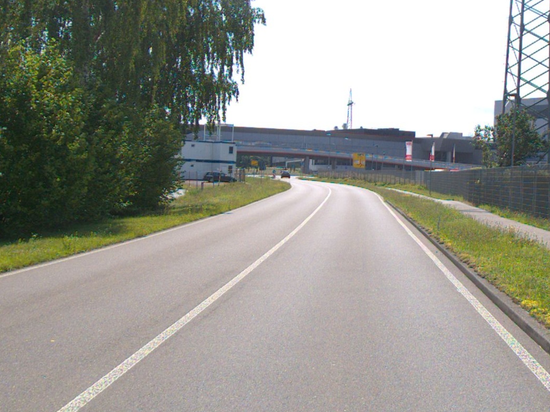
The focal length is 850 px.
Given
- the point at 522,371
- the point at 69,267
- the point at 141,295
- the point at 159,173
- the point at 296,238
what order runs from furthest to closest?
the point at 159,173 > the point at 296,238 > the point at 69,267 > the point at 141,295 > the point at 522,371

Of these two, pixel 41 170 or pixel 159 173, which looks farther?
pixel 159 173

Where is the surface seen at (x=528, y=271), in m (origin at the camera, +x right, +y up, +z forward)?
(3.47, -0.86, 11.39)

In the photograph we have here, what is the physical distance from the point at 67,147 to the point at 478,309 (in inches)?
548

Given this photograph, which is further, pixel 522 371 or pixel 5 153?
pixel 5 153

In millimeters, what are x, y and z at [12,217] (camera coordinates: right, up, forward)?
(-5812, -237, 19542)

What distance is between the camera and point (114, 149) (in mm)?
24621

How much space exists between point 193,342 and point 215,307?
203 cm

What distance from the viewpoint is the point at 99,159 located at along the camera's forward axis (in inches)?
910

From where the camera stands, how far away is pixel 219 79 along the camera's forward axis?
129ft

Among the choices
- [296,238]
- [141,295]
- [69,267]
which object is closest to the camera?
[141,295]

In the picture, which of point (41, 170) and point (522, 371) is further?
point (41, 170)

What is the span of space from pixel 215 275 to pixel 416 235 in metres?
9.46

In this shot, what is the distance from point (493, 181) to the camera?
4003 centimetres

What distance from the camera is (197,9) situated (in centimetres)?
3547

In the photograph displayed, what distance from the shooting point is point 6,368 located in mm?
6893

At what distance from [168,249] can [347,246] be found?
375 cm

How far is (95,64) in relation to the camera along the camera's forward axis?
30148 mm

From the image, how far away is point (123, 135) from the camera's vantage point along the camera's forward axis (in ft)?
83.6

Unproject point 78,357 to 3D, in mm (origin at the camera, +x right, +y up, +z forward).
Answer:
(-1619, -1192, 7273)

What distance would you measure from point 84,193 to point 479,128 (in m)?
30.8

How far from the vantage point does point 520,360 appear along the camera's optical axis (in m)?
6.88

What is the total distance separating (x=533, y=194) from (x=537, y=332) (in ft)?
75.8
